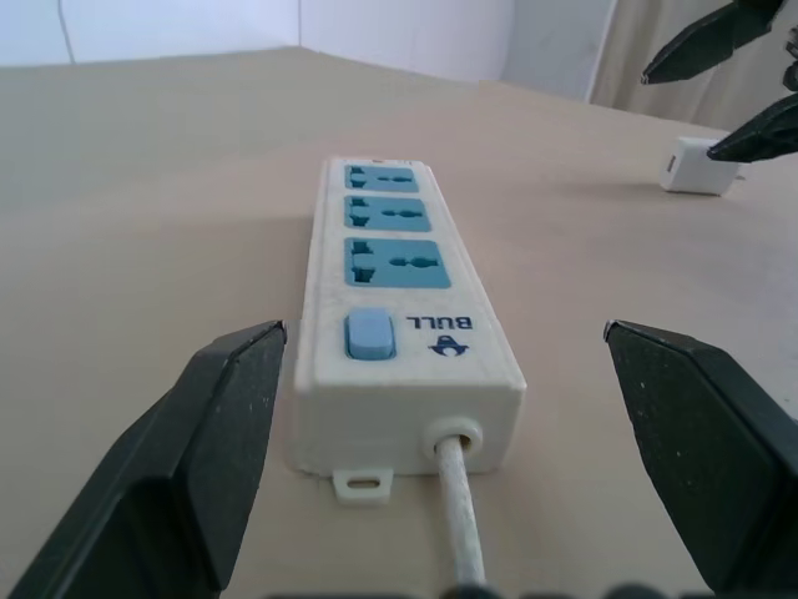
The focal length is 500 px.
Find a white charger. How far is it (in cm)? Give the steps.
Position in the image: (701, 169)
Endpoints: (698, 193), (702, 139)
Size in pixels = √((702 - 698)² + (193 - 139)²) = 54 px
Actual size ≈ 3.9 cm
Depth = focal length · actual size / size in pixels = 500 · 3.9 / 54 = 36.1 cm
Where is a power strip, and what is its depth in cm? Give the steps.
Position in the image: (404, 312)
Endpoints: (302, 316), (516, 359)
Size in pixels = √((516 - 302)² + (359 - 316)²) = 218 px
Actual size ≈ 5.8 cm
Depth = focal length · actual size / size in pixels = 500 · 5.8 / 218 = 13.3 cm
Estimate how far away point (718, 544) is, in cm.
6.9
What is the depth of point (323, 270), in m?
0.16
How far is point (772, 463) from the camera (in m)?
0.06
